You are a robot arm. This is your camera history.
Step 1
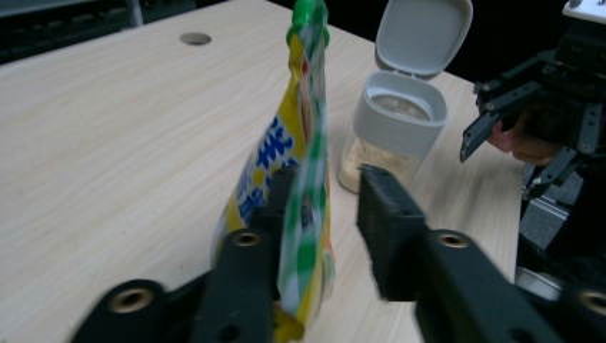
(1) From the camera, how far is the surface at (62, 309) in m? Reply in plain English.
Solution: Somewhere near 0.207 m.
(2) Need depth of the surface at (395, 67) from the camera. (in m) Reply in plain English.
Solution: Approximately 0.301 m.
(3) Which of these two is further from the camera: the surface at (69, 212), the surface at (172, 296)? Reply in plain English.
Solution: Probably the surface at (69, 212).
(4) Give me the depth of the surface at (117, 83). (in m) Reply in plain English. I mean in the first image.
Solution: 0.387 m.
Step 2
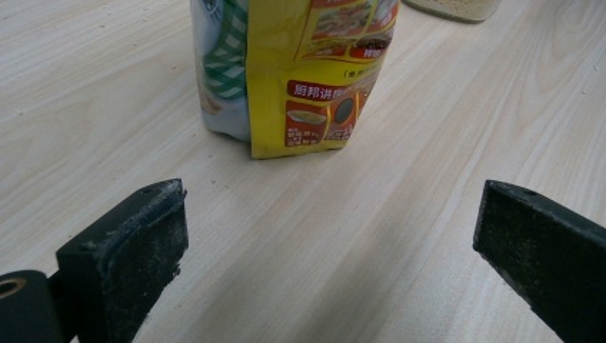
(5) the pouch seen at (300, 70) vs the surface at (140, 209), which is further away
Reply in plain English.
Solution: The pouch seen at (300, 70) is the farther one.
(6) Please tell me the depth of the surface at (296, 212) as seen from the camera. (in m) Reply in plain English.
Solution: About 0.137 m from the camera.
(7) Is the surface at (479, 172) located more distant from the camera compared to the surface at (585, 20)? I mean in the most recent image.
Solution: Nope.
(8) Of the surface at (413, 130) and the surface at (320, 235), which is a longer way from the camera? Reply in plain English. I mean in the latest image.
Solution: The surface at (413, 130) is farther.
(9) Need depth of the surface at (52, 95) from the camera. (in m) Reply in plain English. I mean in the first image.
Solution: Close to 0.354 m.
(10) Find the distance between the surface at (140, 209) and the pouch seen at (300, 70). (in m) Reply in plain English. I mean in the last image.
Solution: It comes to 0.065 m.
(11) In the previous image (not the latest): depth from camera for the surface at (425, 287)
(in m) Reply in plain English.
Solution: Approximately 0.070 m.
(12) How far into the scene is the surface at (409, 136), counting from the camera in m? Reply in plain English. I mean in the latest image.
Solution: Roughly 0.165 m.
